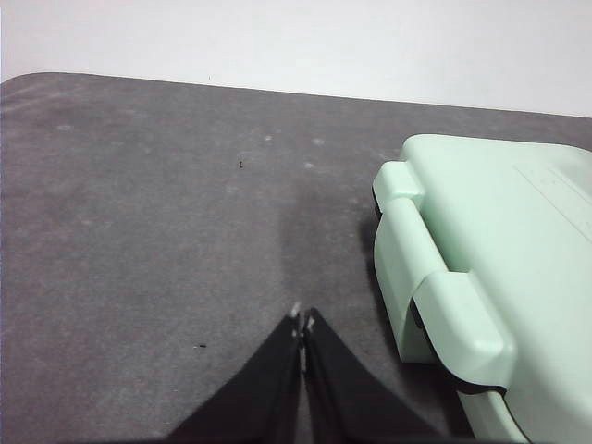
The spot at (458, 67) is more remote from the camera than the spot at (326, 339) by 58.2 centimetres.
Measured in 3D, the distance from the spot at (260, 71) to the spot at (536, 106) is 47.5 centimetres.
Along the camera's viewing axis, the flat green cover @ (490, 251) is 21.3 centimetres out.
Measured from the camera, the spot at (166, 161) is 43.9 centimetres away.
From the camera's viewpoint, the farther of the spot at (434, 48) and the spot at (497, 388) is the spot at (434, 48).
In the real scene, the spot at (166, 161) and the flat green cover @ (490, 251) are separated by 33.7 centimetres, point to point.
